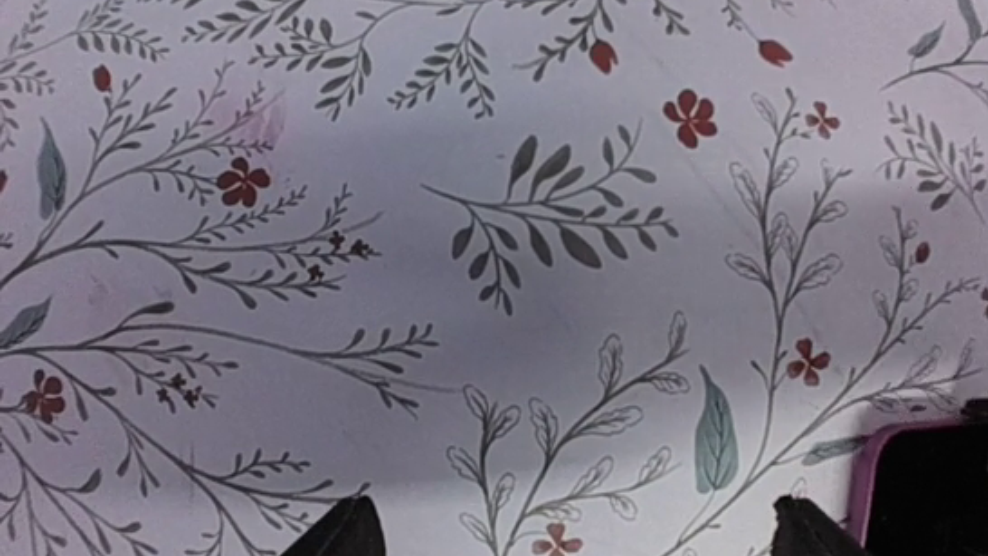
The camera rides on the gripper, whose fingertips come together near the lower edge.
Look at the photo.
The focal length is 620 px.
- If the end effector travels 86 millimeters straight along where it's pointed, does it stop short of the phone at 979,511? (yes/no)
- no
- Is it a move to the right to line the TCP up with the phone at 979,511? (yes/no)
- yes
